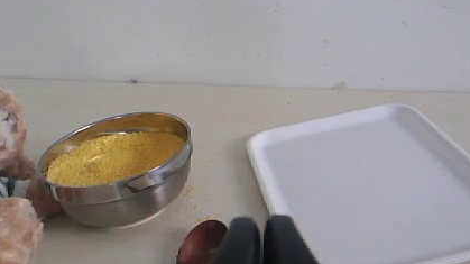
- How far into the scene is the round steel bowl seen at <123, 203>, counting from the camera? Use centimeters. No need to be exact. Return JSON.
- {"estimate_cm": 46}
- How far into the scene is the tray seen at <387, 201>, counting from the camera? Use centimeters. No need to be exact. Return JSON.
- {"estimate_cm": 49}
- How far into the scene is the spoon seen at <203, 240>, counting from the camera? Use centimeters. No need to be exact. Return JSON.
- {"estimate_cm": 46}
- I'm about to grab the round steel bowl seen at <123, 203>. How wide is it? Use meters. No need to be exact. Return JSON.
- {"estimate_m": 0.12}
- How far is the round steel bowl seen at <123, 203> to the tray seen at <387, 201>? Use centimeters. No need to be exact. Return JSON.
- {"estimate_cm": 23}
